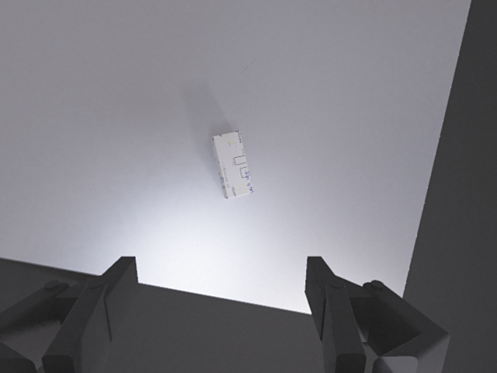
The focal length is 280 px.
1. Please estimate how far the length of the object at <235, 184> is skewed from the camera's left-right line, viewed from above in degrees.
77
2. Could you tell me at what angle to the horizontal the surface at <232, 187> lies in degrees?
0
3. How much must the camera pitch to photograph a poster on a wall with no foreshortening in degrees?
78
